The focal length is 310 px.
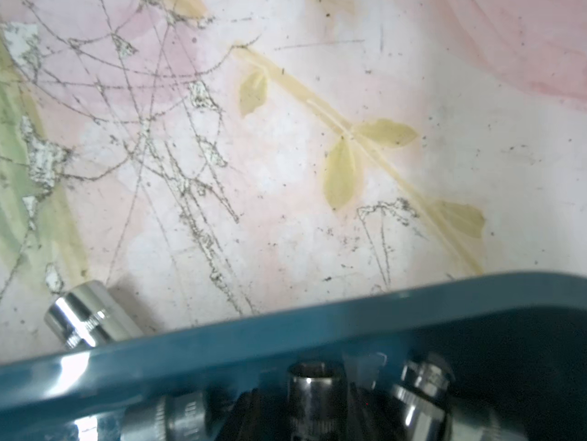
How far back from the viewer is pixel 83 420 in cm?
9.6

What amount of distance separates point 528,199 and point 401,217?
0.190 ft

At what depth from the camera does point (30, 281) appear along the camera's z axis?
0.109 m

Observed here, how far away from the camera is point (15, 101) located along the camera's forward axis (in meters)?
0.125

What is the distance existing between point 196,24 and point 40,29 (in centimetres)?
6.4

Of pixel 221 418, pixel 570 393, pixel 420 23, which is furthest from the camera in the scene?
pixel 420 23

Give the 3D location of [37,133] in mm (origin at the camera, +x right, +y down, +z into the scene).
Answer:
(-99, -31, 122)

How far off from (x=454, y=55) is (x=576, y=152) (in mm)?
68

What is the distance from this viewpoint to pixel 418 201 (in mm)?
126

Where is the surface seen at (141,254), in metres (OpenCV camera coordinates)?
(-0.056, 0.012, 0.114)

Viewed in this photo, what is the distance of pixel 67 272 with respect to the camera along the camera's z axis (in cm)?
11.0

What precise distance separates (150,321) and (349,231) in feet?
0.260

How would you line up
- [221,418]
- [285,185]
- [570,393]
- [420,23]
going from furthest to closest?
[420,23], [285,185], [221,418], [570,393]

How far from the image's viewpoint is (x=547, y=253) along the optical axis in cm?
12.5

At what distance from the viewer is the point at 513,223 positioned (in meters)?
0.127

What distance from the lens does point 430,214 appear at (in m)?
0.125

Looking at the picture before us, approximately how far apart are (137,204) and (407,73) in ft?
0.415

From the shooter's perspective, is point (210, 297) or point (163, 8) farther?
point (163, 8)

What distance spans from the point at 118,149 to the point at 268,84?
6.6cm

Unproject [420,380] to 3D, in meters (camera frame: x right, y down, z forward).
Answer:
(0.040, 0.046, 0.093)

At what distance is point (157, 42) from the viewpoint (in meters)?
0.136

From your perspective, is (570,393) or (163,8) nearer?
(570,393)

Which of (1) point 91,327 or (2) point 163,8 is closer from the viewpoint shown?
(1) point 91,327
